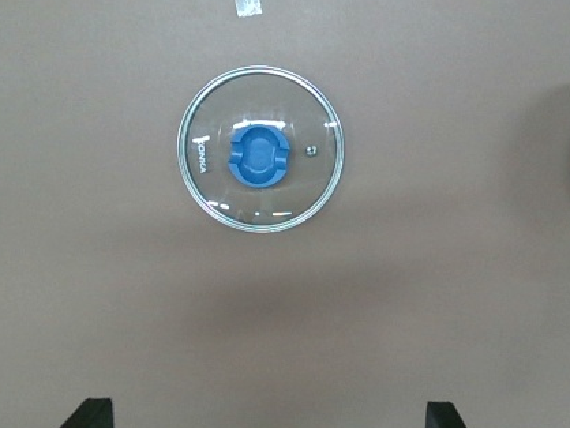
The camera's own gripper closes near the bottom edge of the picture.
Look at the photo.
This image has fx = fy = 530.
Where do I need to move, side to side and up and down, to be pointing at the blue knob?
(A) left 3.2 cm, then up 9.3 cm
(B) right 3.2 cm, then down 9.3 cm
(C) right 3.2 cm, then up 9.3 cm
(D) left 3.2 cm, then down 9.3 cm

A

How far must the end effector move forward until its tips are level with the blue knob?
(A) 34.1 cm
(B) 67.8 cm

A

